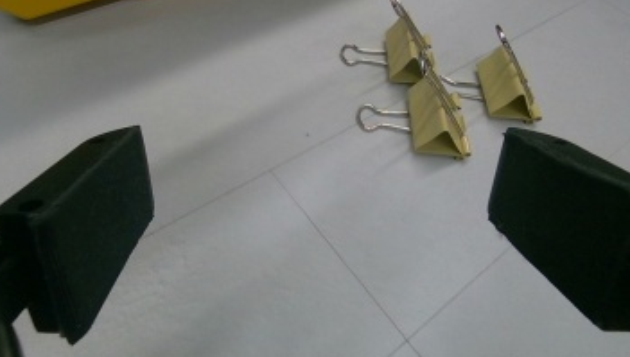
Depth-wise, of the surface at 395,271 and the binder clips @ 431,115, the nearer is the surface at 395,271.
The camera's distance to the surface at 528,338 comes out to 158 millimetres.
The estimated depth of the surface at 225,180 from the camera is 176 millimetres.
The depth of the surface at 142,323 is 139 millimetres.
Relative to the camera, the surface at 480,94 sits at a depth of 232 millimetres.
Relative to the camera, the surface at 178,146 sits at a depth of 183 millimetres.
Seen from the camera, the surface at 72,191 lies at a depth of 66 millimetres.
